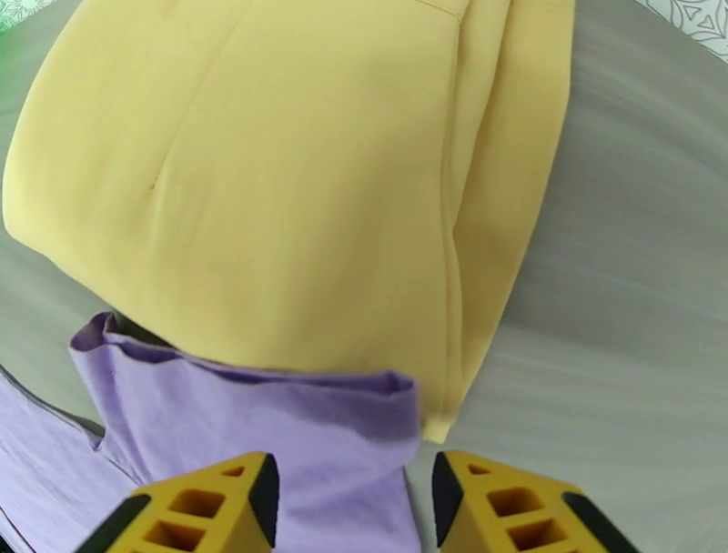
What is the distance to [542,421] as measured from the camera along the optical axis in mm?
133

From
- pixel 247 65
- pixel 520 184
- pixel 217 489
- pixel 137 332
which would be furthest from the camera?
pixel 137 332

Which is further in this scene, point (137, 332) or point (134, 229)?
point (137, 332)

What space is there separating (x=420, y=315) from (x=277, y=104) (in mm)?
75

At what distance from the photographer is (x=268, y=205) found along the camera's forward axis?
106 millimetres

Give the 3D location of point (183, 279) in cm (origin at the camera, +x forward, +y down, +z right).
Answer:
(10.8, 0.0, -5.4)

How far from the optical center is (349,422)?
118 mm

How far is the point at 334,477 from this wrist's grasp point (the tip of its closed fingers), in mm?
53

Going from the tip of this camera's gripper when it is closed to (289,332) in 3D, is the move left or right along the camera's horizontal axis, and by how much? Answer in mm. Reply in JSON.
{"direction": "left", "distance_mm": 23}

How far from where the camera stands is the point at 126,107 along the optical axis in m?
0.103

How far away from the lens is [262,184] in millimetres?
105

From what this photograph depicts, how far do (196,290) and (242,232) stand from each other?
2.3 centimetres

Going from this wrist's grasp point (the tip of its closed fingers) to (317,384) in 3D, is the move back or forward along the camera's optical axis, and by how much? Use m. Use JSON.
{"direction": "forward", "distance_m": 0.024}

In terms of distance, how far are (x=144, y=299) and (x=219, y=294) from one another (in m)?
0.031

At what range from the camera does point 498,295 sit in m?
0.130

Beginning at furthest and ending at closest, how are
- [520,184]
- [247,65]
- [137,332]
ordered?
[137,332] > [520,184] > [247,65]

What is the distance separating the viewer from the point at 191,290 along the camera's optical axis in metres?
0.109

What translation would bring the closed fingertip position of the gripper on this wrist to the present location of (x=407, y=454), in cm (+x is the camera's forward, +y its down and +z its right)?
(3.2, 1.1, 1.3)

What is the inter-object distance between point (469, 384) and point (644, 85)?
6.29 inches

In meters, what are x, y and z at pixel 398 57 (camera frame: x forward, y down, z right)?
(0.102, -0.068, 0.011)

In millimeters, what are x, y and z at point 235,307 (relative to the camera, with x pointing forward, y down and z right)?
(109, 8, -37)

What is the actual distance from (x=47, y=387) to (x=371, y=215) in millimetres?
236

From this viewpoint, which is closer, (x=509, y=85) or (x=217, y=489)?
(x=217, y=489)

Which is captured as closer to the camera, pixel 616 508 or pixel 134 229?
pixel 134 229

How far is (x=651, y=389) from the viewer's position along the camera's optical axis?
124 millimetres

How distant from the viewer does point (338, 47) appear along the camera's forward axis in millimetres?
101

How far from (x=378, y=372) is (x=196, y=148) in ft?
0.289
